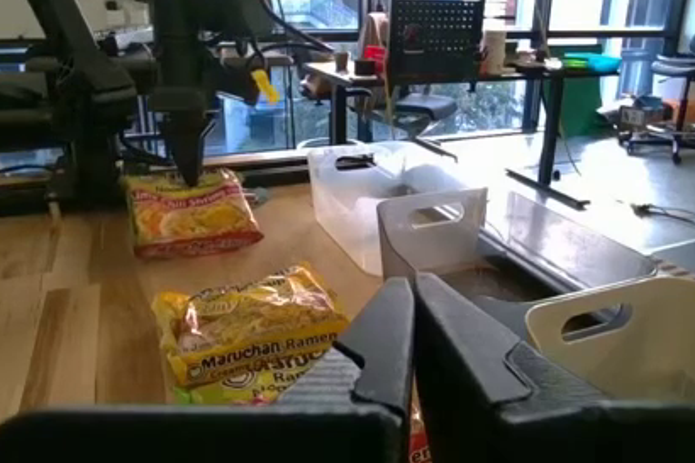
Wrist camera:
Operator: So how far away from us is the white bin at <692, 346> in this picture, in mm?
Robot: 353
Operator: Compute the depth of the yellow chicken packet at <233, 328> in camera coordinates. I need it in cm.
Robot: 38.4
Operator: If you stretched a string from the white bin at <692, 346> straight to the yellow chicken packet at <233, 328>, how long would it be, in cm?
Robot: 30.4
